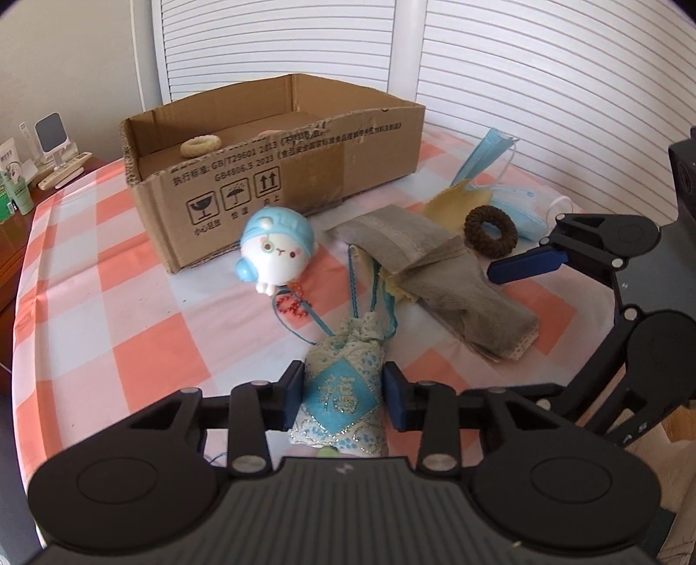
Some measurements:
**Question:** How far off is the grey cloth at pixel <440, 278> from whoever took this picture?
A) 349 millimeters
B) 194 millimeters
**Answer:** B) 194 millimeters

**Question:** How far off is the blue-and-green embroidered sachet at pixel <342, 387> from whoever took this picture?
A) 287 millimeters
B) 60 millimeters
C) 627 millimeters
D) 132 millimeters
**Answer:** D) 132 millimeters

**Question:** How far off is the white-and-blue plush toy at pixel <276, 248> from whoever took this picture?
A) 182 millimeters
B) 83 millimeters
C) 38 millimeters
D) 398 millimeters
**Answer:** A) 182 millimeters

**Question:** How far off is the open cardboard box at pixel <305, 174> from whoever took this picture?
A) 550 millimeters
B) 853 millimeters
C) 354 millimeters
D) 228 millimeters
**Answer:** D) 228 millimeters

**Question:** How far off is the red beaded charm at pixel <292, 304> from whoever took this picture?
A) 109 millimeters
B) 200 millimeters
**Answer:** B) 200 millimeters

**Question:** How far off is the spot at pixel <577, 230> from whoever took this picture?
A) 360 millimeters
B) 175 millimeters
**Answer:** B) 175 millimeters

